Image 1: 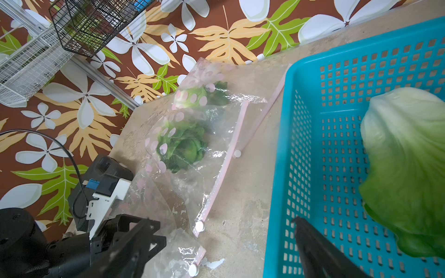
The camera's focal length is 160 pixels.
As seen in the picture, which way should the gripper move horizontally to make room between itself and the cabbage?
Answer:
Left.
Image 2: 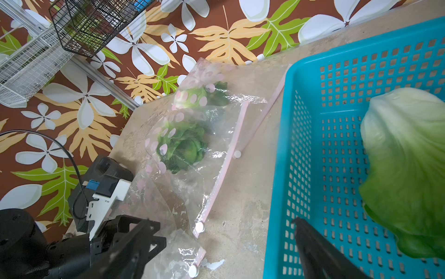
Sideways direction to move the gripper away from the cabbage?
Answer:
Left.
